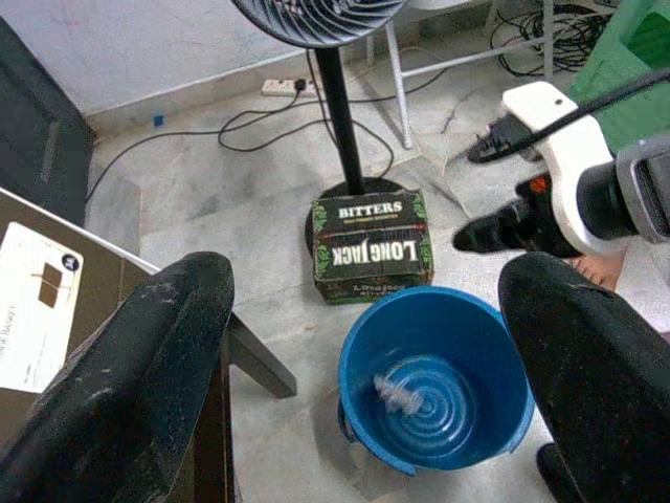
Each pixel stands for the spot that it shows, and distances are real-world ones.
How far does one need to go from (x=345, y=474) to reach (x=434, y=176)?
2.208ft

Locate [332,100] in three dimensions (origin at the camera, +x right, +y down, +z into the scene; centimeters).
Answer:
(-0.9, -25.9, 72.8)

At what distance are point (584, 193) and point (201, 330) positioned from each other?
9.18 inches

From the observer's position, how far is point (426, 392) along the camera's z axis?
793 mm

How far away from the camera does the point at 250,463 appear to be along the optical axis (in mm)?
786

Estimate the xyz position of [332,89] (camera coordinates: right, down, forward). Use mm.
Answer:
(-9, -270, 710)

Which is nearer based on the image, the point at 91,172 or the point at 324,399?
the point at 324,399

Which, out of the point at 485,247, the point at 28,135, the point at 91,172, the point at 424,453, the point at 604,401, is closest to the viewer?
the point at 604,401

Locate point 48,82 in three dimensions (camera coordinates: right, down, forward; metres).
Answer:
(-0.752, -0.442, 1.109)

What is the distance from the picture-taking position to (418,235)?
0.810 meters

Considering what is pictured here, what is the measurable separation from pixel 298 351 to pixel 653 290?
2.349ft

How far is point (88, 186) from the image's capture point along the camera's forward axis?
3.816 feet

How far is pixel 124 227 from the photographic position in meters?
1.074

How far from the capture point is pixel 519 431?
54.8 cm

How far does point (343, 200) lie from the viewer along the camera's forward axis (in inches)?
33.78

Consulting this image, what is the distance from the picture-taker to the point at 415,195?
2.771ft

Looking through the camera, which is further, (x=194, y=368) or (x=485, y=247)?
(x=485, y=247)

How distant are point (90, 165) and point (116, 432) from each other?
1357 mm

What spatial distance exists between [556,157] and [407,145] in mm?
857

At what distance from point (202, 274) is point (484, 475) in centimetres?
79.8

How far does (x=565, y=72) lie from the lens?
114.9 cm

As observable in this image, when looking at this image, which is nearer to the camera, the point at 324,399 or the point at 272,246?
the point at 324,399

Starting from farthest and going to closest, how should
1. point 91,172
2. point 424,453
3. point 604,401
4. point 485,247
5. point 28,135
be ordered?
point 91,172
point 28,135
point 424,453
point 485,247
point 604,401
